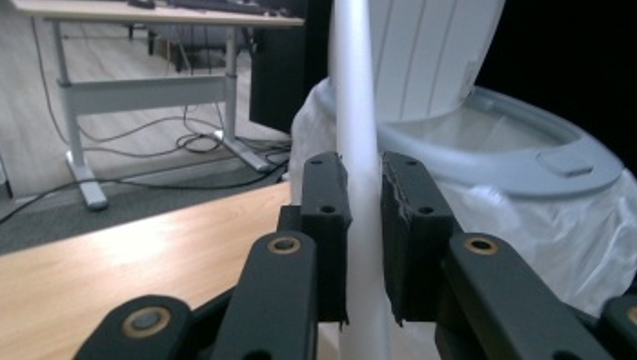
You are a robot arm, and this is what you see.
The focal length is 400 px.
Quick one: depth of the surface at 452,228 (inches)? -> around 3.2 inches
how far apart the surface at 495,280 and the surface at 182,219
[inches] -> around 21.0 inches
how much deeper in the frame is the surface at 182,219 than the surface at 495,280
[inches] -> around 19.1 inches
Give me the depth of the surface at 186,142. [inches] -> around 86.7 inches
